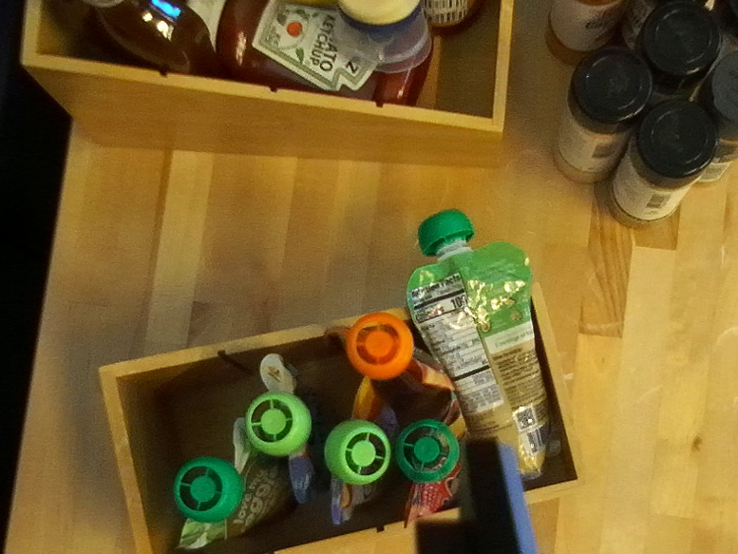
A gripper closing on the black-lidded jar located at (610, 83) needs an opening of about 4.0 centimeters.
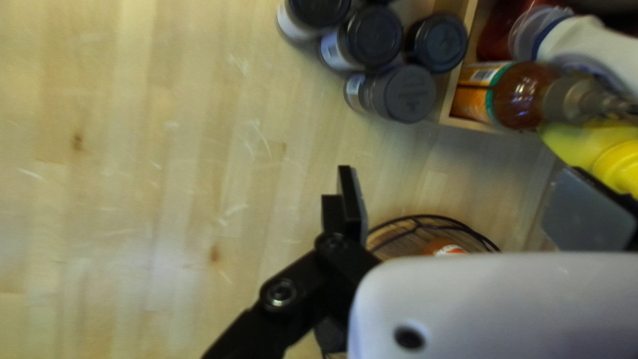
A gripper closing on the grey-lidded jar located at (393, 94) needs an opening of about 3.7 centimeters.
